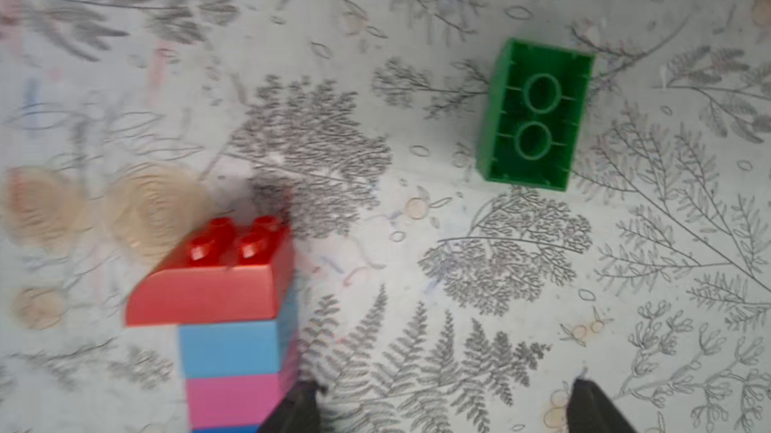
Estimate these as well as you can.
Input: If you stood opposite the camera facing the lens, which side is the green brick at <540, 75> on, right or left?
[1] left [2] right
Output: [1] left
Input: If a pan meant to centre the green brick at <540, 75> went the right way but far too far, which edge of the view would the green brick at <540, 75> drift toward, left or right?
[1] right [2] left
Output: [2] left
